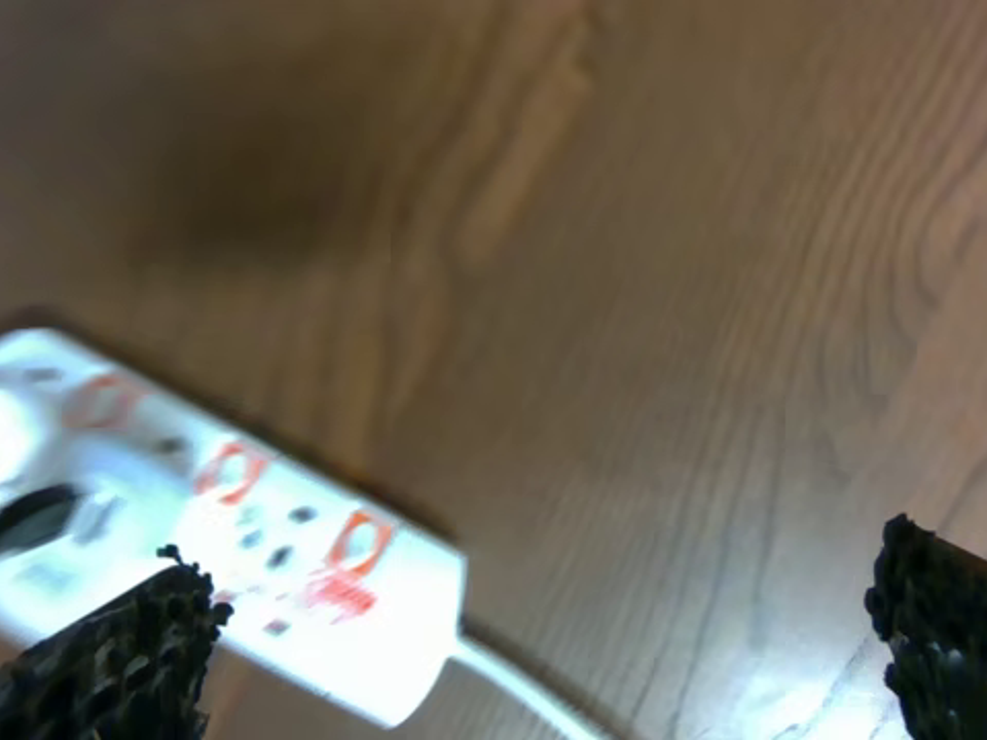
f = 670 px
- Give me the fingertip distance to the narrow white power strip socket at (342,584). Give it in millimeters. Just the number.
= 168
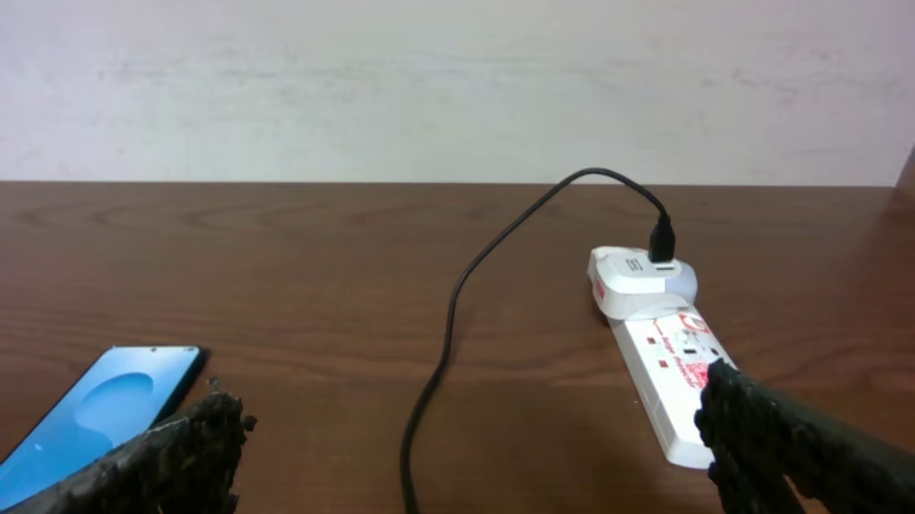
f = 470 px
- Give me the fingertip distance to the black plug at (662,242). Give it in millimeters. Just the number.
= 285
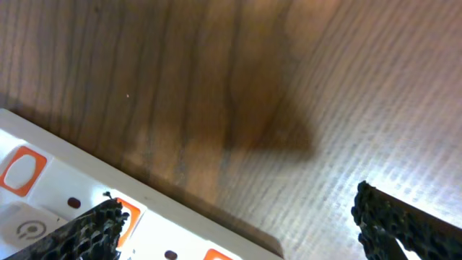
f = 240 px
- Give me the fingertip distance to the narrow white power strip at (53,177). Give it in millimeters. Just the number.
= 90
